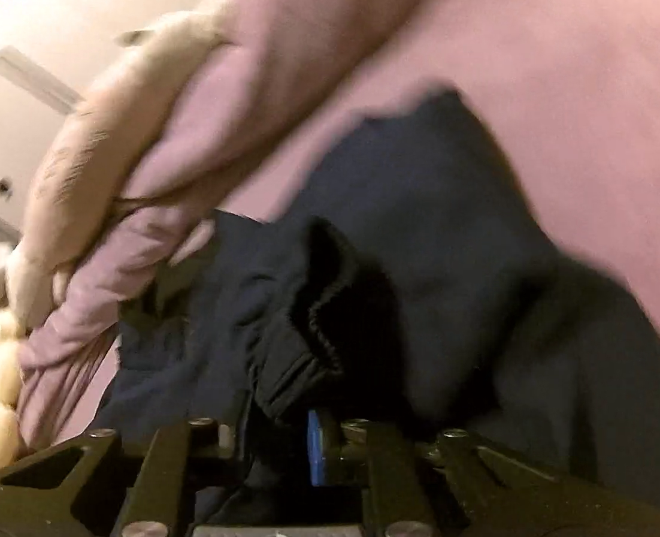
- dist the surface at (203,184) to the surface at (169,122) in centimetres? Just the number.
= 10.8
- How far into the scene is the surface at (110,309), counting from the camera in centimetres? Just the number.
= 64.3
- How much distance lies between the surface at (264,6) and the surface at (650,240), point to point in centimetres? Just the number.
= 45.5
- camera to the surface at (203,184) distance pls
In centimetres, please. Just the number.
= 58.2
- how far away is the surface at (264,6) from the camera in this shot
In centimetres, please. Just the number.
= 44.4
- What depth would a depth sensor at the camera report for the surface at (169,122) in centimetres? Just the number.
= 58.1
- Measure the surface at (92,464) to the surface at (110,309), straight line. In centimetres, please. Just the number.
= 65.0
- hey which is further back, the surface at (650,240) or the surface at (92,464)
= surface at (650,240)
